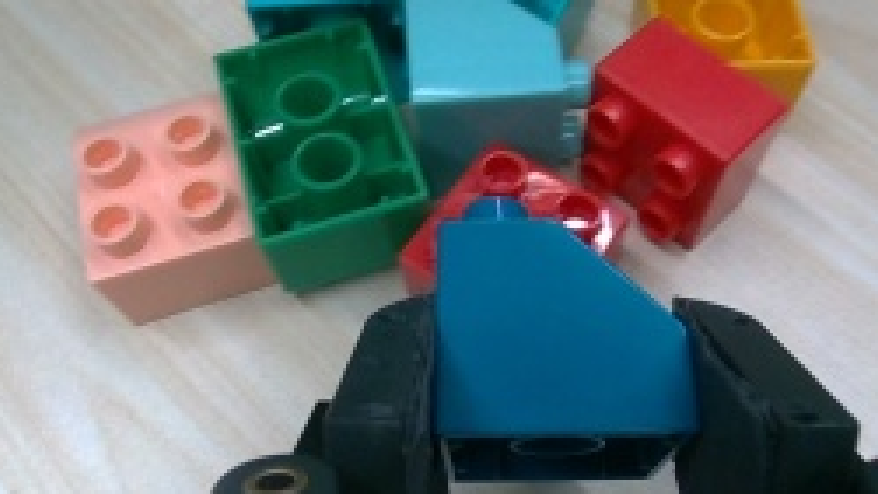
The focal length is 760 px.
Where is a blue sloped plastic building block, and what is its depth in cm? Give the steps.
Position in the image: (501, 92)
Endpoints: (410, 88), (588, 81)
Span in pixels = sqrt((588 - 410)**2 + (88 - 81)**2) = 178 px
True span ~ 3.4 cm
Distance from the camera = focal length * true span / span in pixels = 760 * 3.4 / 178 = 14.5 cm
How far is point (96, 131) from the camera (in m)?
0.153
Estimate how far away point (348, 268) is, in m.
0.151
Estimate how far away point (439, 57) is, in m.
0.143
